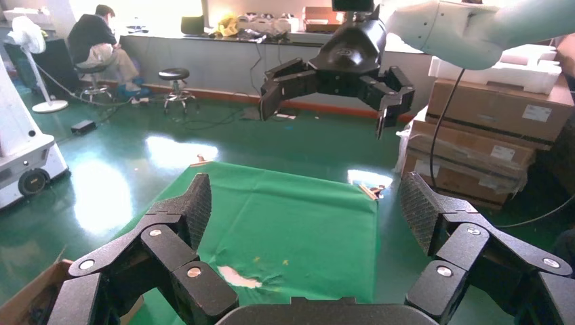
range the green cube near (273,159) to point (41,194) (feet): Not in the image
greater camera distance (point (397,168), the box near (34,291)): point (397,168)
